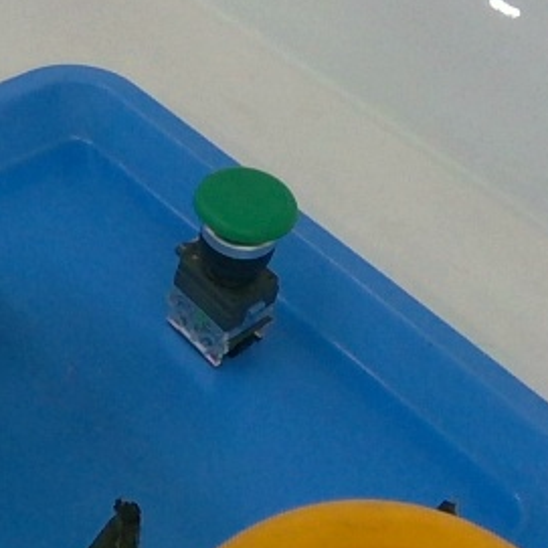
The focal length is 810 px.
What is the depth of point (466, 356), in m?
0.33
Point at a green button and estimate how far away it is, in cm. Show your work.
Position in the image: (245, 207)
Opposite edges: (195, 207), (296, 207)
Size in the image = 296 − 195 = 101 px
Real size ≈ 3.7 cm
Depth = focal length × real size / size in the image = 810 × 3.7 / 101 = 29.7 cm
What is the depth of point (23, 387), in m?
0.32
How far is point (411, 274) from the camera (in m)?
0.40
